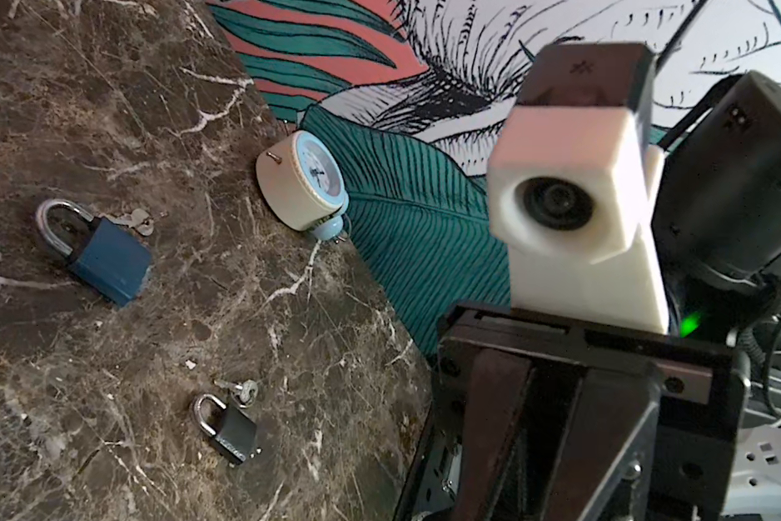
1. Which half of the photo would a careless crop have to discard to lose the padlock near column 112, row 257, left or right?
Left
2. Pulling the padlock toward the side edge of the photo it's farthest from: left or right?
Right
